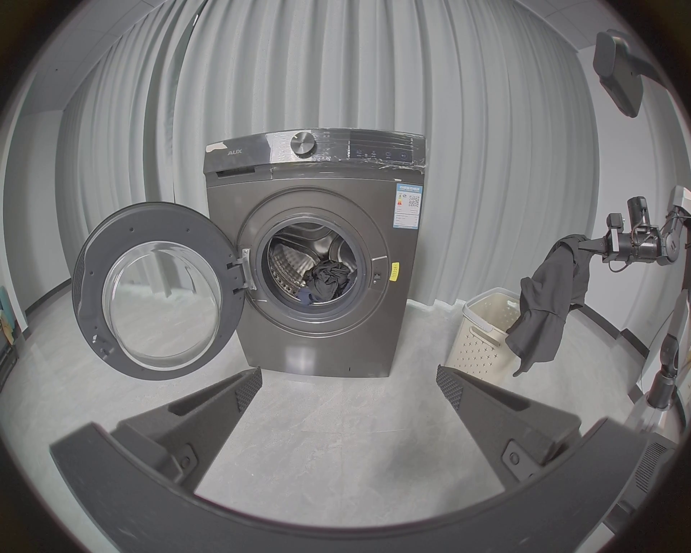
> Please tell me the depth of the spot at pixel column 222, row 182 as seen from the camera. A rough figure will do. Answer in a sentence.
Along the camera's viewing axis, the spot at pixel column 222, row 182 is 42 cm out.
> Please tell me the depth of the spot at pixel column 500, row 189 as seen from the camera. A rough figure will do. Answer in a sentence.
Along the camera's viewing axis, the spot at pixel column 500, row 189 is 90 cm out.
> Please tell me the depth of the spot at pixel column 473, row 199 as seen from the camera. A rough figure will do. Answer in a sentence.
Along the camera's viewing axis, the spot at pixel column 473, row 199 is 94 cm out.
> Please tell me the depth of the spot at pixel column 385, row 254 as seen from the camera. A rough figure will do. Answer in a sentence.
Along the camera's viewing axis, the spot at pixel column 385, row 254 is 50 cm out.
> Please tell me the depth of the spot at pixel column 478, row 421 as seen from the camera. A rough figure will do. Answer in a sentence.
Along the camera's viewing axis, the spot at pixel column 478, row 421 is 6 cm out.
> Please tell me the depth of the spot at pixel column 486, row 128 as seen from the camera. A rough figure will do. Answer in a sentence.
Along the camera's viewing axis, the spot at pixel column 486, row 128 is 74 cm out.
